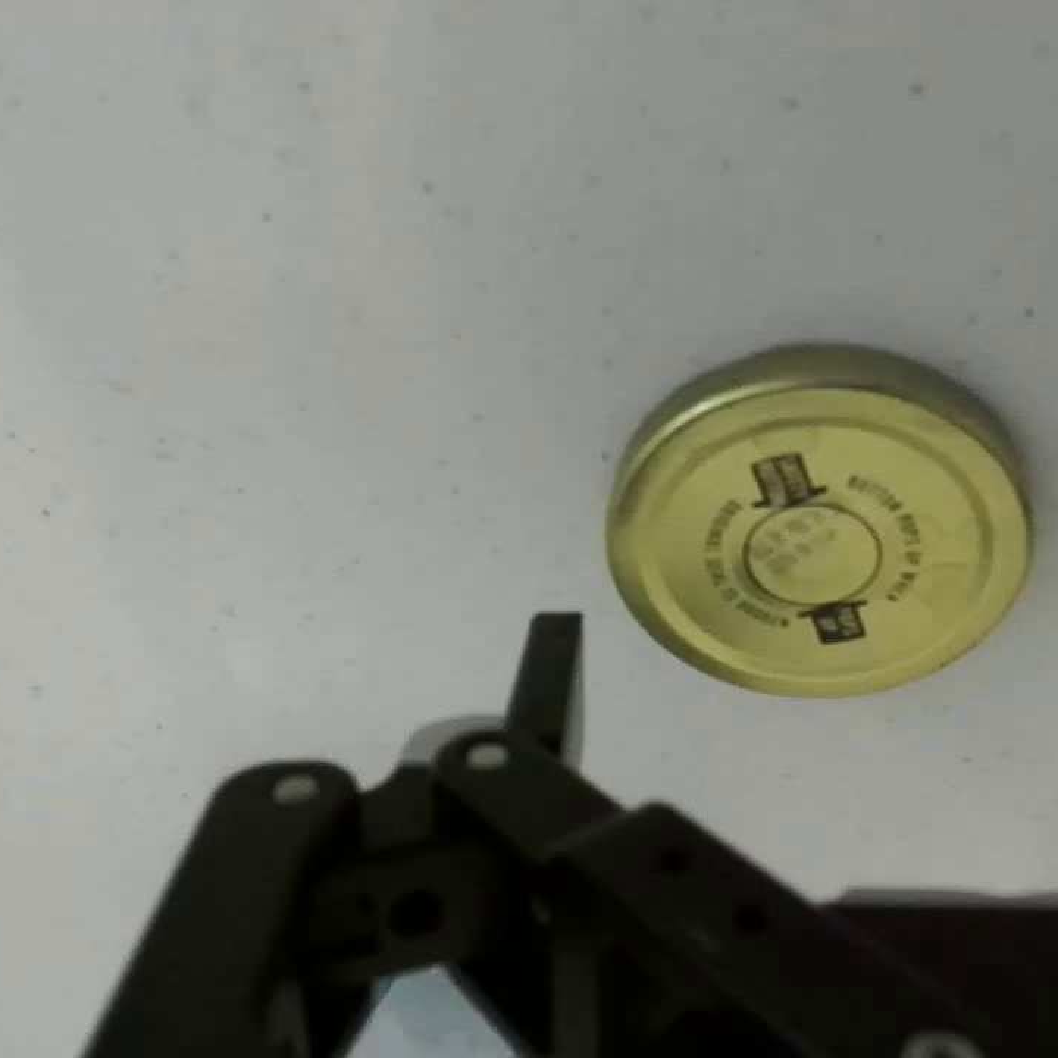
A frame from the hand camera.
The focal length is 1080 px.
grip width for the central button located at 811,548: 2.1 cm
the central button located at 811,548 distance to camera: 17.0 cm
